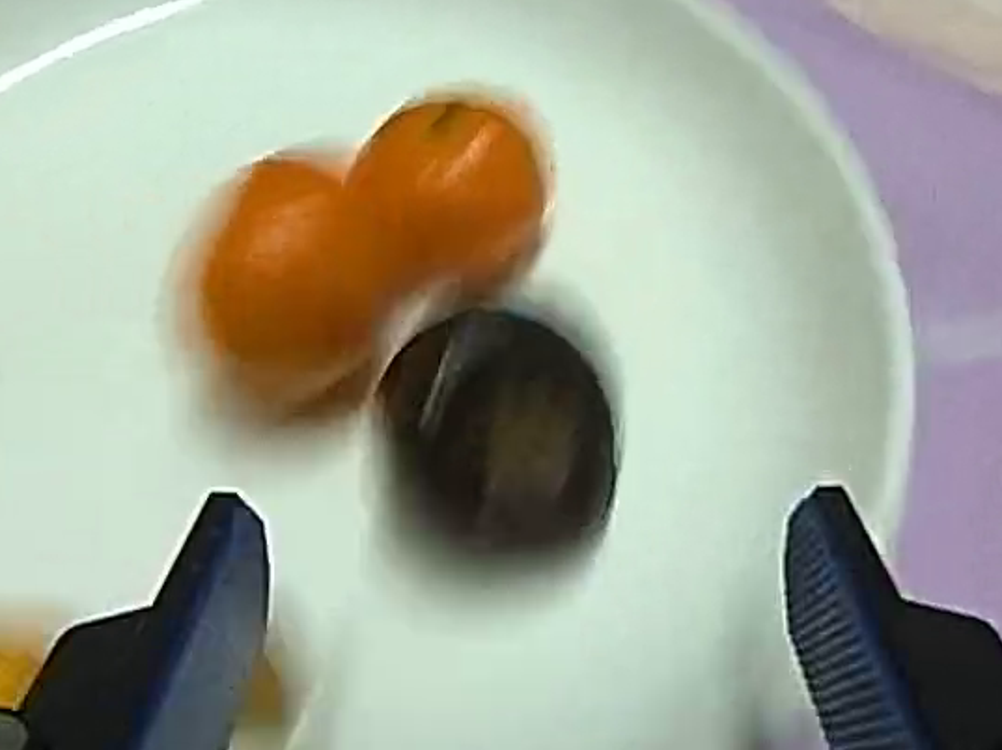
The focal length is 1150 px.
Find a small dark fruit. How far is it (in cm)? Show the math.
Location: (493, 409)
Endpoints: (469, 308), (532, 552)
Span in pixels = √((532 - 469)² + (552 - 308)²) = 252 px
Real span ≈ 4.0 cm
Depth = focal length × real span / span in pixels = 1150 × 4.0 / 252 = 18.3 cm
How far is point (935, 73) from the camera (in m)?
0.286
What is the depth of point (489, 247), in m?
0.218
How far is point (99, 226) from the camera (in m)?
0.244
